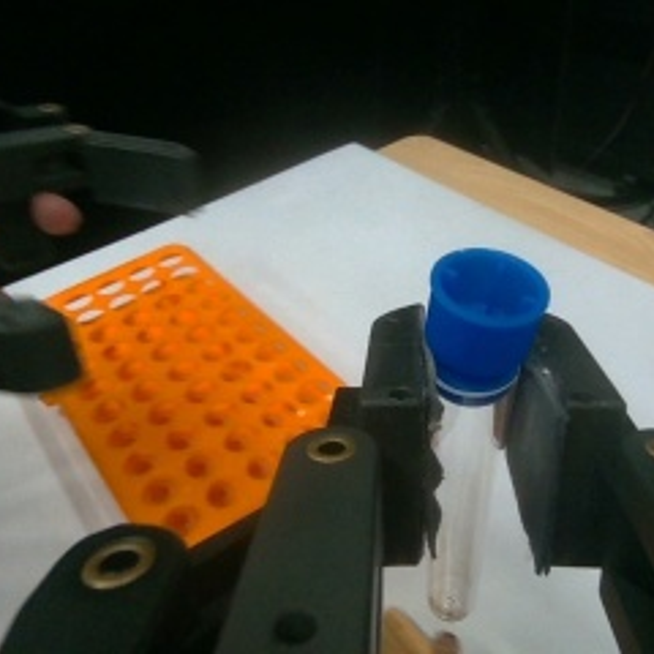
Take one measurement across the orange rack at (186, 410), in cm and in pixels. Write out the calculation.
True size ≈ 13.5 cm
Edges: (98, 467), (245, 298)
Size in pixels = √((245 - 98)² + (467 - 298)²) = 224 px
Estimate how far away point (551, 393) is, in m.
0.080
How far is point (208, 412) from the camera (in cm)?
31.8
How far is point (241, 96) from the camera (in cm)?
110.2
